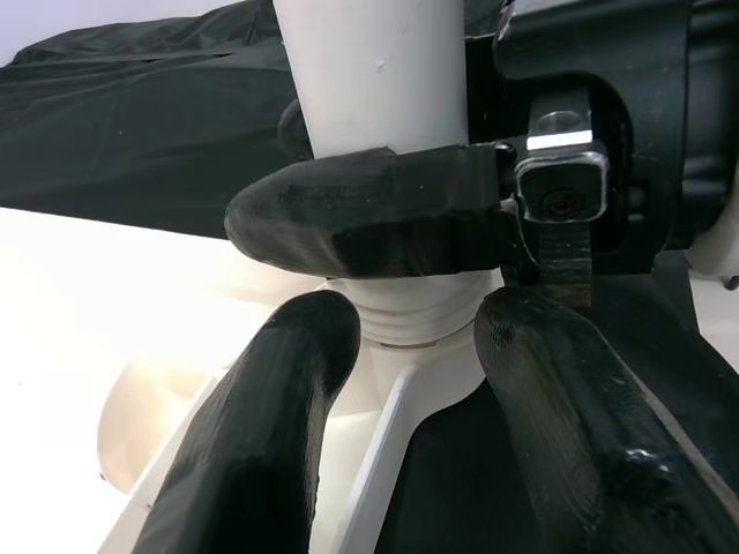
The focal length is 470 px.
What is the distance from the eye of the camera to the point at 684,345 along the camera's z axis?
7.45 inches

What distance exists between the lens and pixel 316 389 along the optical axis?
7.2 centimetres

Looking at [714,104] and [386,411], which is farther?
[386,411]

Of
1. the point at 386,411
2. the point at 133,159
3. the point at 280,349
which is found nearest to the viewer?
the point at 280,349

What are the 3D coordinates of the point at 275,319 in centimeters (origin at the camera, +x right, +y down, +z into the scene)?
(-1.8, 0.8, 8.7)

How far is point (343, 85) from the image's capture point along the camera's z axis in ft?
0.306

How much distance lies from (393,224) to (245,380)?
3.7 cm

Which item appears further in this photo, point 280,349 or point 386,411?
point 386,411

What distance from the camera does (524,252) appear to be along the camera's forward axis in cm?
8.9

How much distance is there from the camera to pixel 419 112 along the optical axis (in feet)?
0.316

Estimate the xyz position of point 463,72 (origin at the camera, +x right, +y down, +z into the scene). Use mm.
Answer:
(19, -43, 101)

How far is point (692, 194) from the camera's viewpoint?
82mm

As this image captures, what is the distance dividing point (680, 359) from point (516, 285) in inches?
5.24

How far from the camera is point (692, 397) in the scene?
17.5cm

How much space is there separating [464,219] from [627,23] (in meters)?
0.040

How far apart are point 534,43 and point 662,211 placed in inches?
1.47

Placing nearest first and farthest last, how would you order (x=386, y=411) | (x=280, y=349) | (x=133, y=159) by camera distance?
1. (x=280, y=349)
2. (x=386, y=411)
3. (x=133, y=159)

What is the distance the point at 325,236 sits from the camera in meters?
0.089

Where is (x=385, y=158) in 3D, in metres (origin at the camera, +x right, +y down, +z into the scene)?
(0.002, -0.022, 0.088)

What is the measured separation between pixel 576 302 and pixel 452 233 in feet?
0.096

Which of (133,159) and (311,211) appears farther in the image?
(133,159)

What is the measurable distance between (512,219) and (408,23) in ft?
0.134

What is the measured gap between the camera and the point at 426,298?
12.8 cm
